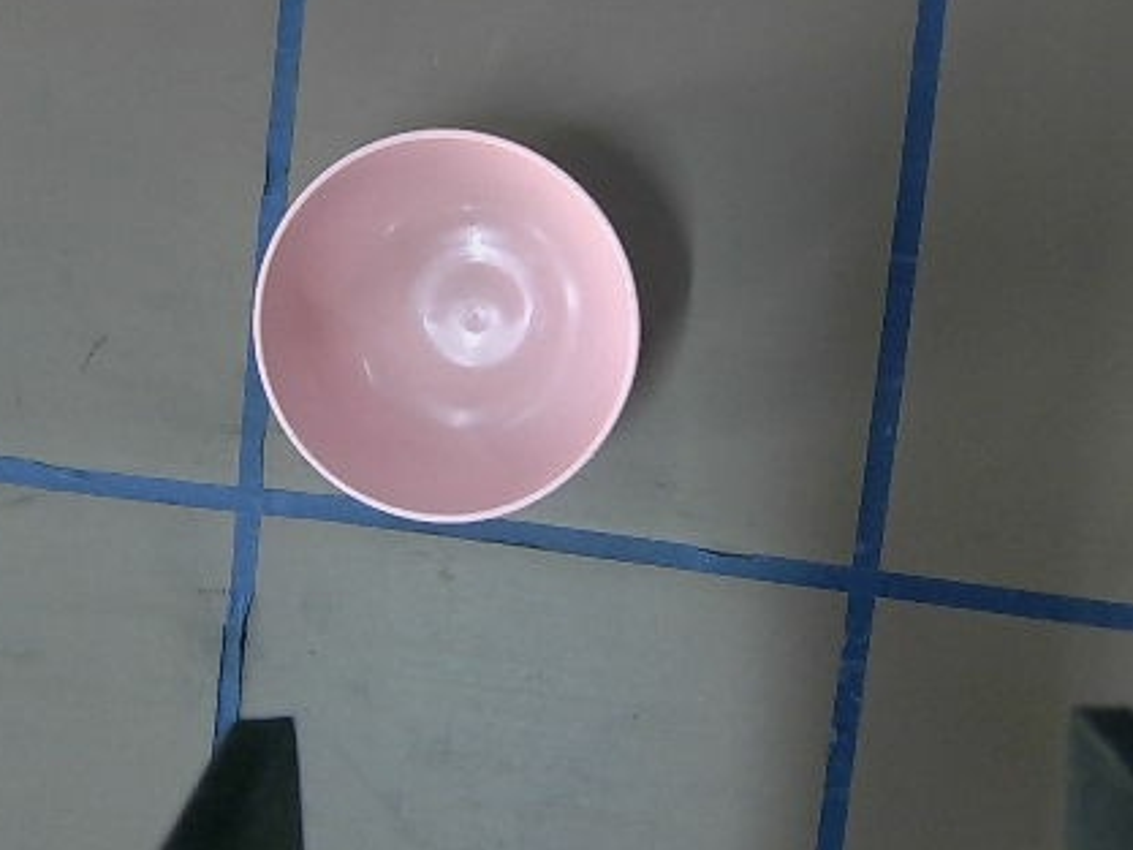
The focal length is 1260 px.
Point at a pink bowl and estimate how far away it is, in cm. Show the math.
Position in the image: (444, 294)
Edge pixels: (309, 188), (583, 462)
Span in the image = sqrt((583 - 309)^2 + (462 - 188)^2) = 387 px
Real span: about 13.3 cm
Distance from the camera = focal length * real span / span in the image = 1260 * 13.3 / 387 = 43.3 cm
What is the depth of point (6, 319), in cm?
50.5
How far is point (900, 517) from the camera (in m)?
0.464
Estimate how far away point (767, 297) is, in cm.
46.6
